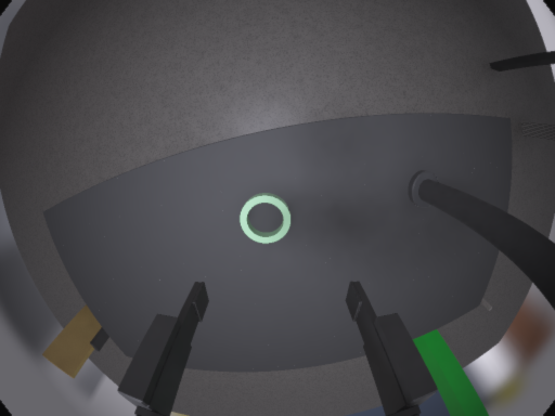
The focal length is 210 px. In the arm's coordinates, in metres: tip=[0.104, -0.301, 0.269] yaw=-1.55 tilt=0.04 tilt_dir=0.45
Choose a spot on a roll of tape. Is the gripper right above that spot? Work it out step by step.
Roll of tape: at (260, 234)
Spot straight below the gripper: (279, 196)
Error right in the image ~ -0.040 m
Error up in the image ~ -0.081 m
Image right, in the arm's axes = (cos(yaw), sin(yaw)) = (cos(-1.55), sin(-1.55)) = (0.021, -1.000)
Image up, in the arm's axes = (-sin(yaw), cos(yaw)) = (1.000, 0.021)
Move = error right * image right + error up * image up = -0.040 * (0.021, -1.000) + (-0.081) * (1.000, 0.021) = (-0.082, 0.038) m
Target = tip + move = (0.104, -0.301) + (-0.082, 0.038) = (0.022, -0.263) m
Length of the move = sqrt((-0.082)**2 + 0.038**2) = 0.090 m
Lined up (within 0.02 m)? 0.090 >= 0.02, so no
